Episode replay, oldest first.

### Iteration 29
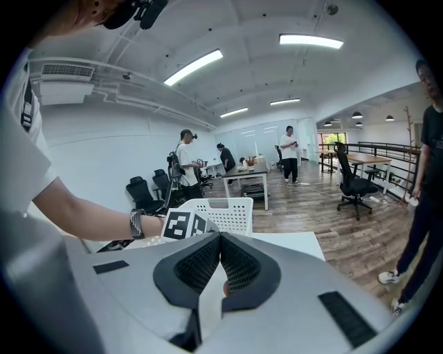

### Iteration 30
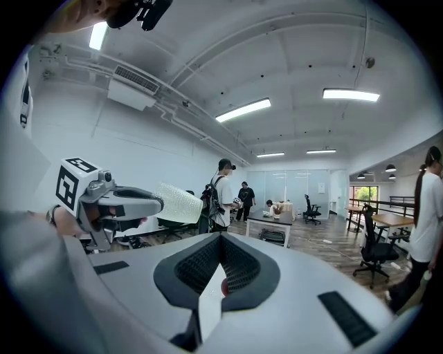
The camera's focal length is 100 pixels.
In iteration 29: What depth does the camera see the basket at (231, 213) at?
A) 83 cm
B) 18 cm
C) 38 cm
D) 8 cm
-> C
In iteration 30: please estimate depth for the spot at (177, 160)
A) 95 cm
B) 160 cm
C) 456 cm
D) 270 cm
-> D
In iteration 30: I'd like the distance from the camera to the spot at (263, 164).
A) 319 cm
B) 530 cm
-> B
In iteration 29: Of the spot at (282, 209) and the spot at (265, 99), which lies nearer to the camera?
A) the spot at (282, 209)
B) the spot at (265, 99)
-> A
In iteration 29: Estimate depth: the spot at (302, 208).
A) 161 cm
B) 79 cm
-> A
